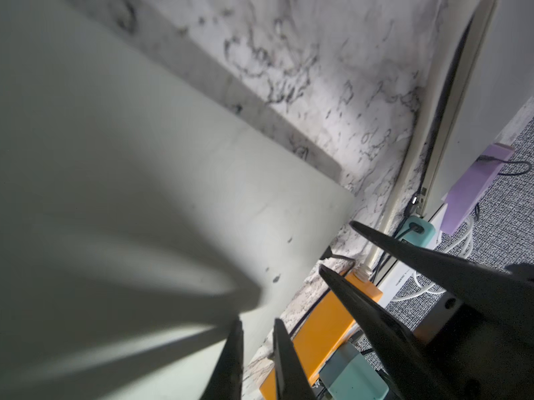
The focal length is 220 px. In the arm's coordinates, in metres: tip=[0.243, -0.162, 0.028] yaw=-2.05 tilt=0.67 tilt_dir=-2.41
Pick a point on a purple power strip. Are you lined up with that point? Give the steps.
Purple power strip: pixel (467, 190)
Spot straight below the gripper: (246, 321)
Gap right in the image ≈ 0.360 m
Gap up in the image ≈ -0.085 m (as if seen from straight overhead; perspective puts the point's pixel above the landing spot)
Image right, in the arm's axes = (cos(yaw), sin(yaw)) = (cos(-2.05), sin(-2.05)) = (-0.461, -0.887)
Image up, in the arm's axes = (-sin(yaw), cos(yaw)) = (0.887, -0.461)
Move = gap right × image right + gap up × image up = 0.360 × (-0.461, -0.887) + (-0.085) × (0.887, -0.461) = (-0.241, -0.280) m
Goal = tip + move = (0.243, -0.162) + (-0.241, -0.280) = (0.002, -0.442) m
Distance to move = √((-0.241)² + (-0.280)²) = 0.369 m
Lined up (within 0.02 m)? 0.369 ≥ 0.02, so no
